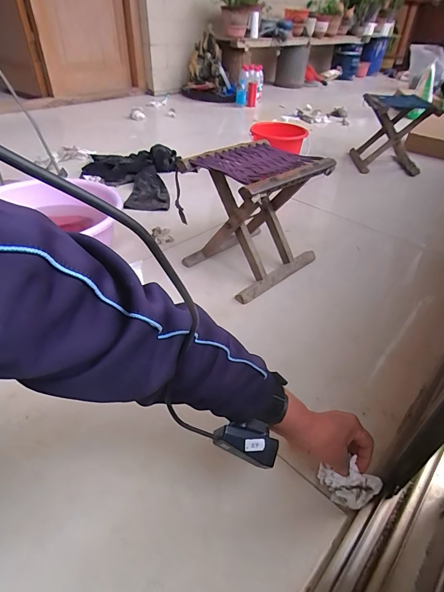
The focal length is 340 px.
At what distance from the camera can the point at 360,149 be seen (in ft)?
5.259

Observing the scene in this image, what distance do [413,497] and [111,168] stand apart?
132.9cm

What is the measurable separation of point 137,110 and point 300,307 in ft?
6.128

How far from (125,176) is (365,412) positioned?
3.717 feet

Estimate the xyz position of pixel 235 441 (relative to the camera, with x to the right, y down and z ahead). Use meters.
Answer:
(0.015, 0.157, 0.368)

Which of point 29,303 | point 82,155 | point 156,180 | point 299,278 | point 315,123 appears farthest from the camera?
point 315,123

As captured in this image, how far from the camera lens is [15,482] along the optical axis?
1.476 feet

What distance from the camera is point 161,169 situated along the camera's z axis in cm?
135.5

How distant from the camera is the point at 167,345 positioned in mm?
286

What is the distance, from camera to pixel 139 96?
2.512m

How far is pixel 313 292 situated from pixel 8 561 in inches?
27.85

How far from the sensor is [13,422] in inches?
20.44

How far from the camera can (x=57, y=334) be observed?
21.2cm

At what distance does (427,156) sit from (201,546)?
74.74 inches

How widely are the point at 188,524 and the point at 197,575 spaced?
0.172 feet

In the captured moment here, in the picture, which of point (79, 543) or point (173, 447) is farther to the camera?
point (173, 447)

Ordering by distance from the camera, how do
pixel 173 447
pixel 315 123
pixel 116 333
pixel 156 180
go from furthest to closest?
pixel 315 123 → pixel 156 180 → pixel 173 447 → pixel 116 333

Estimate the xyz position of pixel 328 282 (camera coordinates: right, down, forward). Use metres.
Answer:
(0.264, -0.034, 0.844)

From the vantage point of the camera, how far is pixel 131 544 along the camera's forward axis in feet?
1.343

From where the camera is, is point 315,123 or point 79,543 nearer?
point 79,543

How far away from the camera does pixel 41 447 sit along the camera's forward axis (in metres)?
0.495

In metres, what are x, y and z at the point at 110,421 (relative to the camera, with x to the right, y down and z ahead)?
(-0.174, 0.197, 0.534)

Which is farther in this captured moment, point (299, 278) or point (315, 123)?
point (315, 123)
